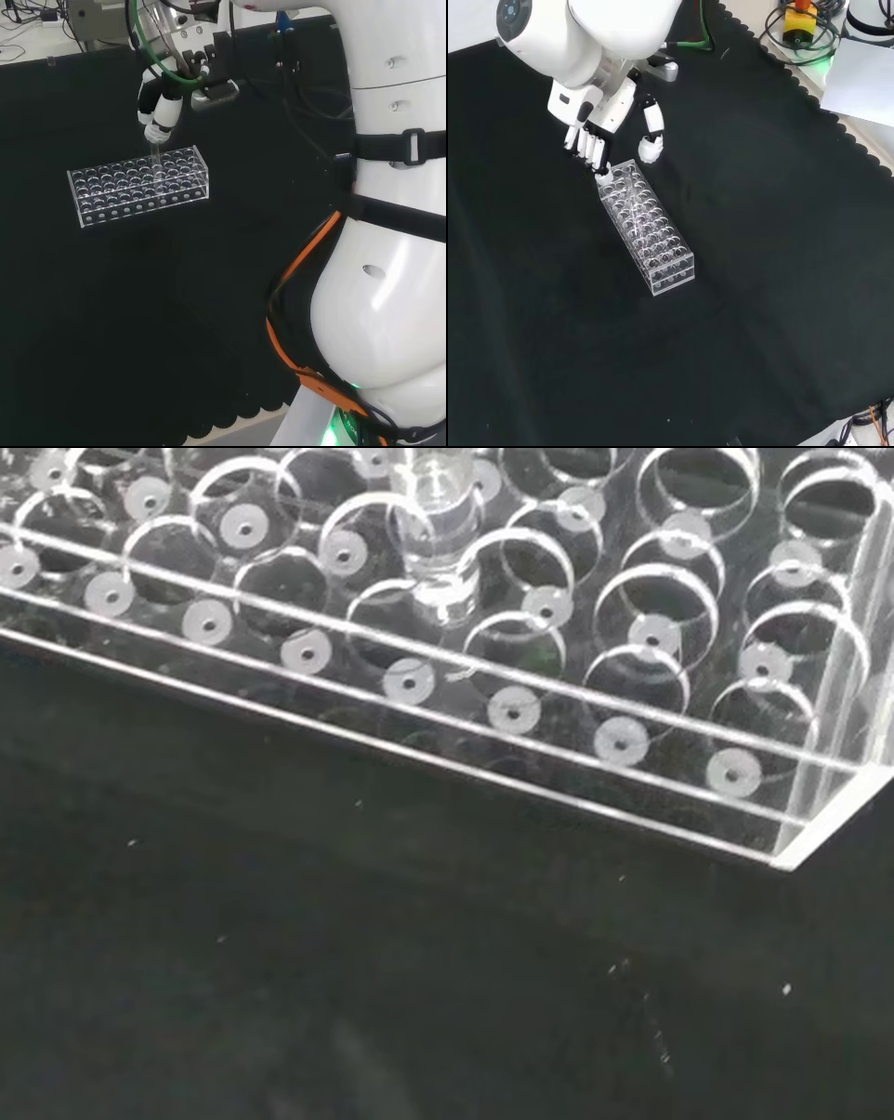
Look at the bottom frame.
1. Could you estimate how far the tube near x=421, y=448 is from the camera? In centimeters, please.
Close to 22.0 cm.
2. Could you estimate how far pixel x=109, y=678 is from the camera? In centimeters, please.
Close to 28.0 cm.
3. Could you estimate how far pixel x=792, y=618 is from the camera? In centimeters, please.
Close to 27.5 cm.
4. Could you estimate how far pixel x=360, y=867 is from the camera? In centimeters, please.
Close to 26.7 cm.
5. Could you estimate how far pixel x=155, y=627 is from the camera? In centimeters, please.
Close to 28.1 cm.
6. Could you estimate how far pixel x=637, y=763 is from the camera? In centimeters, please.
Close to 26.8 cm.
